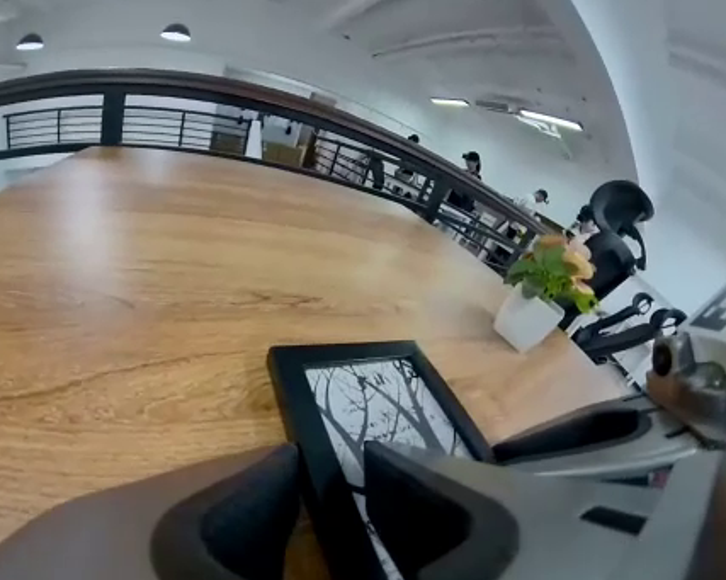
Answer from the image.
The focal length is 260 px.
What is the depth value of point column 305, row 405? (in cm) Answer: 11.2cm
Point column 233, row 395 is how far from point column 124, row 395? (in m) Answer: 0.054m
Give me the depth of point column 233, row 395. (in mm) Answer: 112mm
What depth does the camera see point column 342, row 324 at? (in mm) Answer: 200mm
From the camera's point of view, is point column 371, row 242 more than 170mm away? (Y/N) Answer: Y
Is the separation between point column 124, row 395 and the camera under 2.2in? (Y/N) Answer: N
